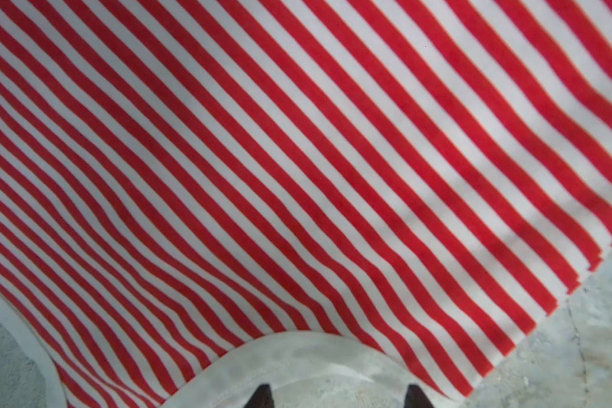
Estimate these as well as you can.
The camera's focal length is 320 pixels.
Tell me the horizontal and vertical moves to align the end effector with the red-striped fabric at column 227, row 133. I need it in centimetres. left by 4.0 cm and up by 5.9 cm
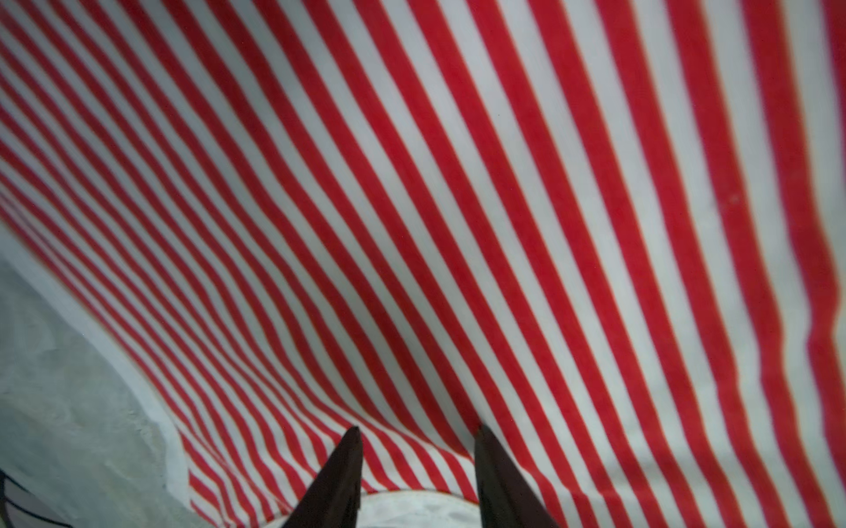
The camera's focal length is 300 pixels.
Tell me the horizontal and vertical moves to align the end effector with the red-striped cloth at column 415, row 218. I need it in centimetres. right by 0.1 cm and up by 6.4 cm
